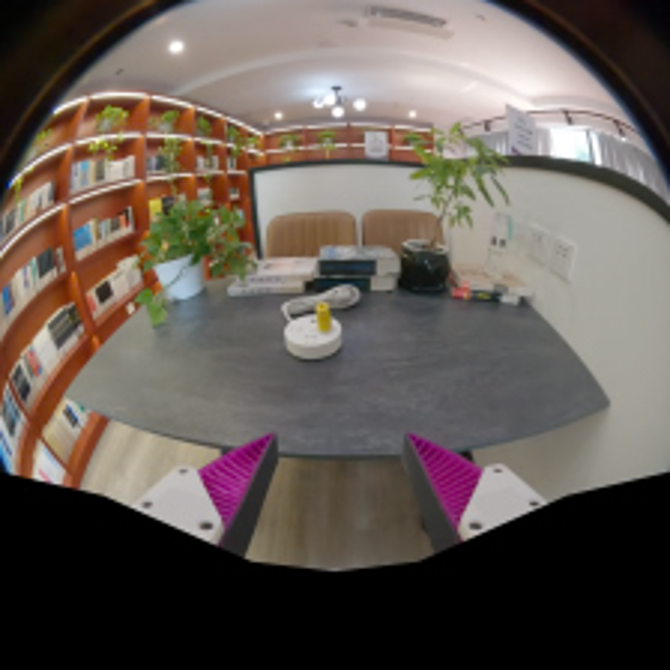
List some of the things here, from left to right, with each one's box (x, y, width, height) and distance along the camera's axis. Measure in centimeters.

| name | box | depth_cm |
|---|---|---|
| green potted plant | [138, 200, 116, 126] | 56.7 |
| white plant pot | [156, 257, 47, 45] | 63.8 |
| book | [227, 278, 78, 18] | 67.5 |
| book | [245, 257, 72, 27] | 70.0 |
| brown chair | [263, 212, 93, 45] | 111.9 |
| white round power strip | [284, 314, 57, 45] | 44.1 |
| book | [314, 275, 84, 18] | 65.5 |
| book | [317, 245, 84, 30] | 63.2 |
| yellow cylinder | [317, 302, 15, 30] | 44.4 |
| green potted plant | [317, 129, 18, 30] | 384.1 |
| brown chair | [362, 209, 81, 45] | 114.0 |
| black plant pot | [398, 239, 54, 54] | 60.6 |
| book | [452, 263, 80, 36] | 64.6 |

